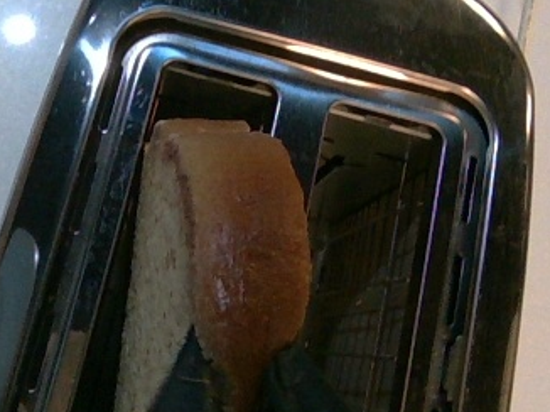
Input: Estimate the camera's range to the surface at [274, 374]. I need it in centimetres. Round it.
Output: About 9 centimetres.
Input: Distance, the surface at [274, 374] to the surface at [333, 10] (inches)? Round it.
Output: My estimate is 6 inches.
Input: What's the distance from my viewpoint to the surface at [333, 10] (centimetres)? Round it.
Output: The depth is 22 centimetres.
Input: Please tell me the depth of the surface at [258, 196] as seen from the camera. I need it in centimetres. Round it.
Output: The depth is 10 centimetres.
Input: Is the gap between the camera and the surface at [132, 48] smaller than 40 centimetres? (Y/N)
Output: Y
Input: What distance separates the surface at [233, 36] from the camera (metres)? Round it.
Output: 0.21 metres.
